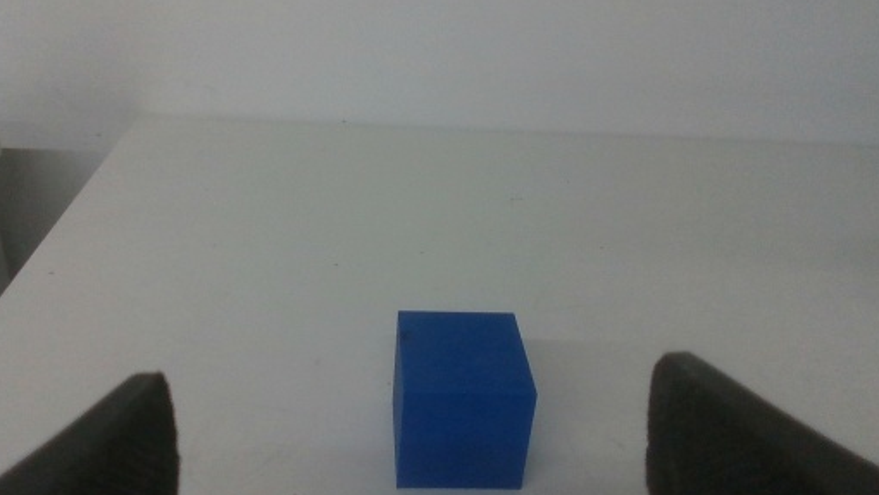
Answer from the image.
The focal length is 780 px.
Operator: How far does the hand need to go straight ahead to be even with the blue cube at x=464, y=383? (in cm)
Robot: 14.7cm
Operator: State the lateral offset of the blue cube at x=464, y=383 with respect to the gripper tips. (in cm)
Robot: Right: 2.2cm
